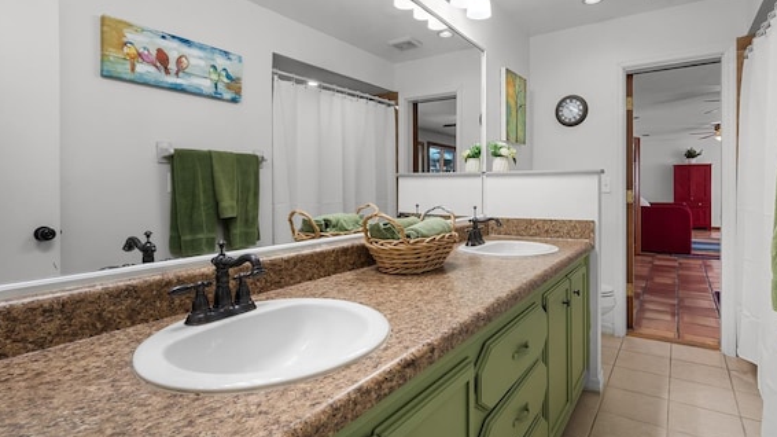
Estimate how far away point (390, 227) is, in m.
1.337
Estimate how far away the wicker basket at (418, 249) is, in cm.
129.4
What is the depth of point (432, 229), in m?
1.370
